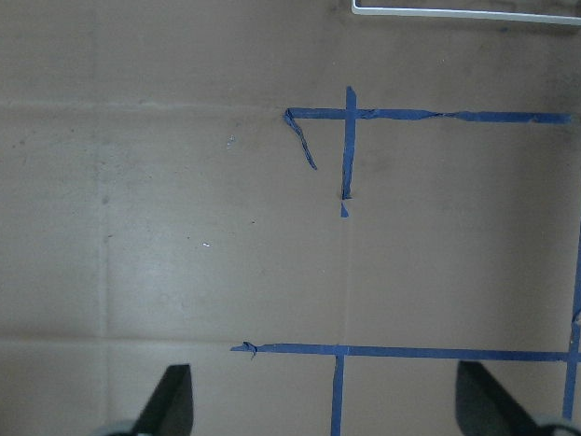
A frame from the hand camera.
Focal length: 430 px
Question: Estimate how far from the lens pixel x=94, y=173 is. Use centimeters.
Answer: It's roughly 43.8 centimeters from the lens.

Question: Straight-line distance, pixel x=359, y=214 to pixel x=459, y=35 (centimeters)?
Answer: It's about 19.8 centimeters.

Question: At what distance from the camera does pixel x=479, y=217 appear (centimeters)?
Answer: Roughly 43.6 centimeters.

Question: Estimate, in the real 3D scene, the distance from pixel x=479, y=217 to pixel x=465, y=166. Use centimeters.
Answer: Somewhere around 5.3 centimeters.

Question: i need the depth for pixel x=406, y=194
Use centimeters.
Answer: Roughly 43.5 centimeters from the viewpoint.

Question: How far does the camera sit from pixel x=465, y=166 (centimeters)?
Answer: I'd say 43.1 centimeters.

